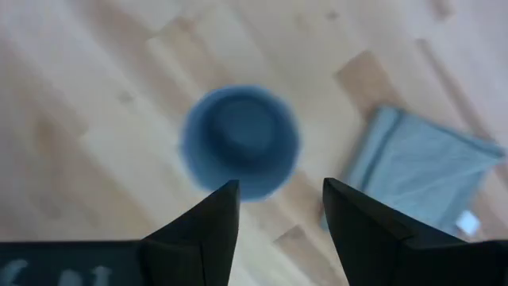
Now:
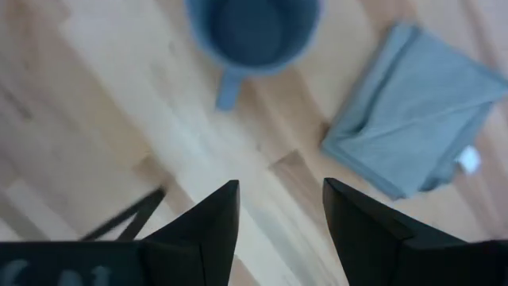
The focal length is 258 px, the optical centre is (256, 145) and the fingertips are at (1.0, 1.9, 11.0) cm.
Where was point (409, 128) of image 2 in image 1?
[407, 199]
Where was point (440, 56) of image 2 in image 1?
[427, 135]
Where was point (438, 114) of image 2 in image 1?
[433, 186]
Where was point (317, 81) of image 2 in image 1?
[310, 163]
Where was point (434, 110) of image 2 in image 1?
[428, 182]
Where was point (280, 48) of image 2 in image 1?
[272, 144]
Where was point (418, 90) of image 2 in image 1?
[410, 165]
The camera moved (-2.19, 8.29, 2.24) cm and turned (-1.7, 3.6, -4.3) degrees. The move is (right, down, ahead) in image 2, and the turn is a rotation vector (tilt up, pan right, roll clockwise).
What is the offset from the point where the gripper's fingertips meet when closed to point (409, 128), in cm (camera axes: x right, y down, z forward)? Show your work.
Match in image 1: (407, 199)
Lens distortion: small
With the camera's turn undone = (407, 199) rotated by (1.7, -3.6, 4.3) degrees = (381, 200)
Disparity in y = 200 - 128 = 72 px
Pixels from centre = 200 - 145 = 55 px
Depth = (focal length × move down - pixels from centre × move ahead) / disparity = (258 × 8.29 - 55 × 2.24) / 72 = (2138.82 - 123.2) / 72 = 2015.62 / 72 = 28.0 cm
Right of the camera ≈ 16.8 cm
Down from the camera ≈ -1.9 cm
From the fingertips = (right, down, depth) - fingertips = (16.8, -1.9, 28.0) - (1.0, 1.9, 11.0) = (15.8, -3.8, 17.0) cm
Between the fingers? no
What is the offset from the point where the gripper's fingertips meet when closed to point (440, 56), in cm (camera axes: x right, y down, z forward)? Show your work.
Match in image 1: (427, 135)
Lens distortion: small
With the camera's turn undone = (427, 135) rotated by (1.7, -3.6, 4.3) degrees = (405, 140)
Disparity in y = 140 - 56 = 84 px
Pixels from centre = 140 - 145 = -5 px
Depth = (focal length × move down - pixels from centre × move ahead) / disparity = (258 × 8.29 - (-5) × 2.24) / 84 = (2138.82 - (-11.2)) / 84 = 2150.02 / 84 = 25.6 cm
Right of the camera ≈ 18.5 cm
Down from the camera ≈ -8.9 cm
From the fingertips = (right, down, depth) - fingertips = (18.5, -8.9, 25.6) - (1.0, 1.9, 11.0) = (17.5, -10.8, 14.6) cm
Between the fingers? no
